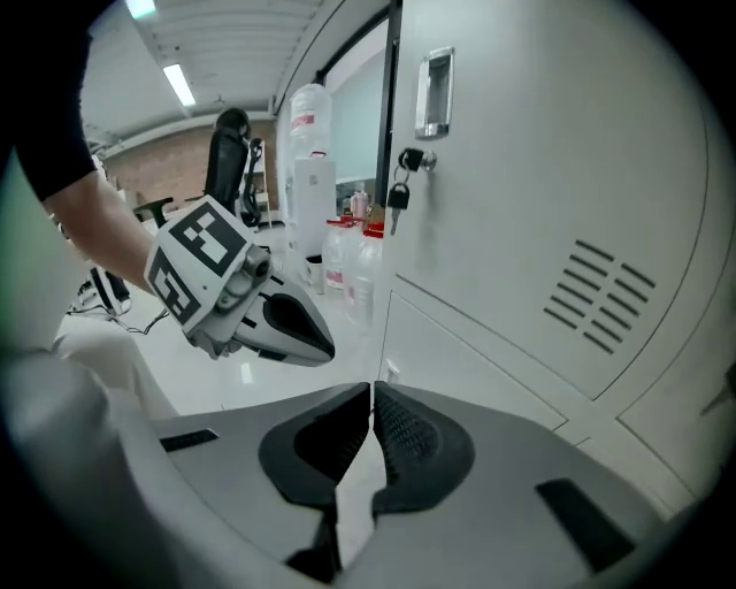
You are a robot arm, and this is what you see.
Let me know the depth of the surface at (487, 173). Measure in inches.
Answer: 4.4
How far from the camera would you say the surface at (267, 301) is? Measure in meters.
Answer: 0.166
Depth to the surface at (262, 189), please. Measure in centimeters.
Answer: 329.5
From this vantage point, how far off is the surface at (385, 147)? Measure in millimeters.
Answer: 1026
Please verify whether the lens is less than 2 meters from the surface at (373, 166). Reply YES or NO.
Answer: YES
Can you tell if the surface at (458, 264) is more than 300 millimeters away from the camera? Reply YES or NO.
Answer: NO
